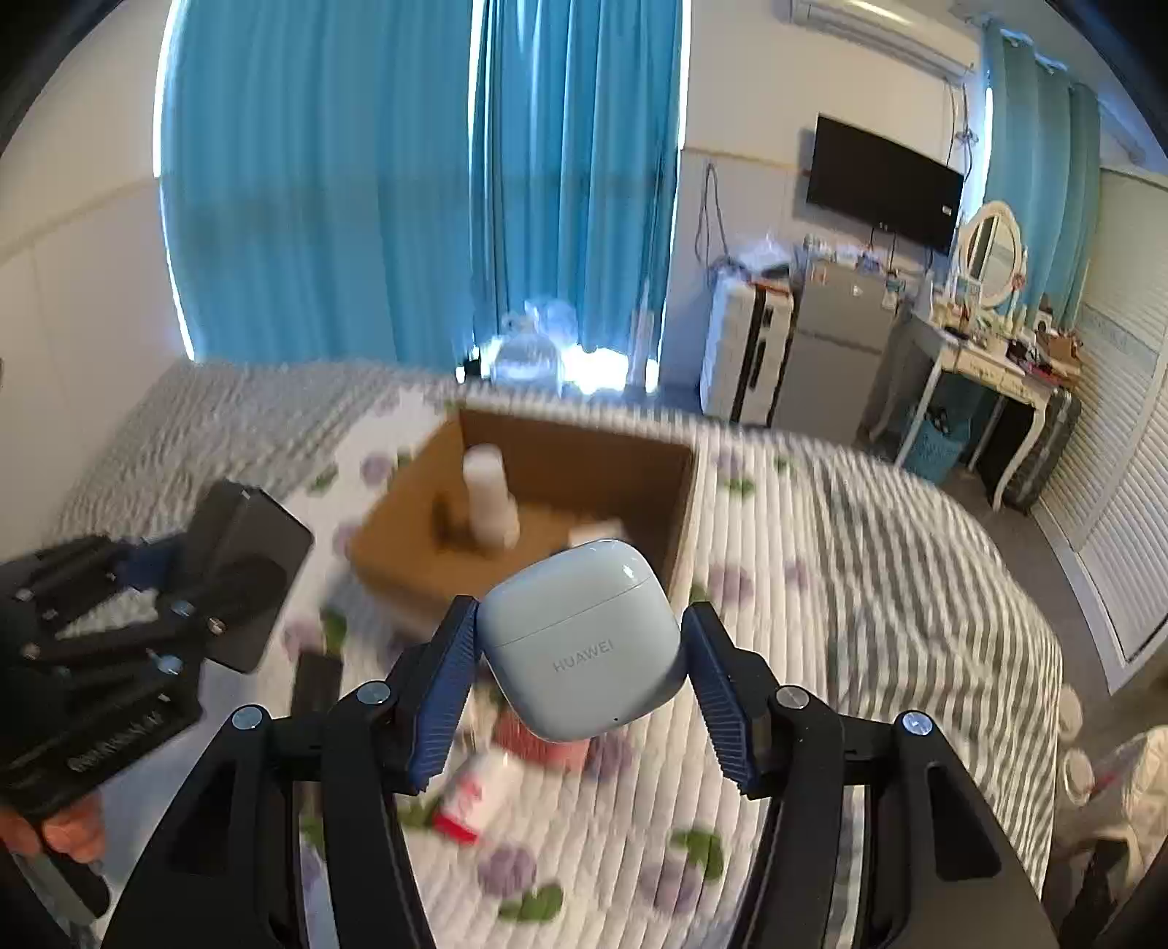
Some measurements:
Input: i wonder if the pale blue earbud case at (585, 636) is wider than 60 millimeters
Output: No.
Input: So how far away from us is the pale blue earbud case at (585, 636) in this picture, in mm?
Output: 100
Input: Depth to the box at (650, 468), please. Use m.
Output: 0.390
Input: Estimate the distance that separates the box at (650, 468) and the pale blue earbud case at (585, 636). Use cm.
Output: 30.1
